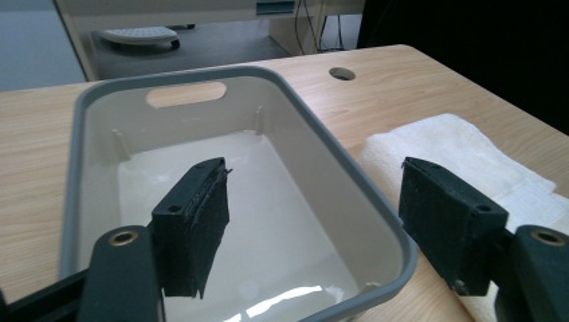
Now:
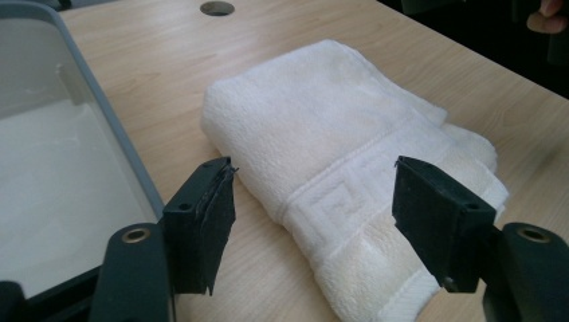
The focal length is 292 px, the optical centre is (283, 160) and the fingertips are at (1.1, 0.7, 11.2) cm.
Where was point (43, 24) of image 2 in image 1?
[266, 81]
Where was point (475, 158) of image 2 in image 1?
out of view
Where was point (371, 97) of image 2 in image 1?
[490, 163]
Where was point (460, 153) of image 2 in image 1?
out of view
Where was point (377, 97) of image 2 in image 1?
[495, 164]
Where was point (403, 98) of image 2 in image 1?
[516, 168]
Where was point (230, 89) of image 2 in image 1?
[387, 141]
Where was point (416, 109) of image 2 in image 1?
[529, 178]
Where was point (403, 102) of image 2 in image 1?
[516, 171]
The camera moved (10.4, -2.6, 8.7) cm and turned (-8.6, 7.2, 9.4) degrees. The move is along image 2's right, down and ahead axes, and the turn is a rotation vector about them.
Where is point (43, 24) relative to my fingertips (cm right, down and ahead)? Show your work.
In image 1: (266, 81)
Lens distortion: small
Without the rotation = (266, 81) rotated by (8.6, -7.2, -9.4) degrees = (209, 37)
Disparity in x = 209 − 43 = 166 px
Pixels from centre = 209 − 283 = -74 px
Depth = (focal length × move right − pixels from centre × move ahead) ÷ disparity = (292 × 10.4 − (-74) × 8.7) ÷ 166 = (3036.8 − (-643.8)) ÷ 166 = 3680.6 ÷ 166 = 22.2 cm
Right of the camera ≈ -18.4 cm
Down from the camera ≈ -10.4 cm
From the fingertips = (right, down, depth) − fingertips = (-18.4, -10.4, 22.2) − (1.1, 0.7, 11.2) = (-19.5, -11.1, 11.0) cm
Between the fingers? no
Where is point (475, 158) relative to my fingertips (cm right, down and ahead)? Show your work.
In image 1: out of view, so can't triangulate
Depth by eye ≈ 22.1 cm
Right of the camera ≈ 14.7 cm
Down from the camera ≈ -0.1 cm
From the fingertips = (right, down, depth) − fingertips = (14.7, -0.1, 22.1) − (1.1, 0.7, 11.2) = (13.6, -0.8, 10.9) cm
Between the fingers? no
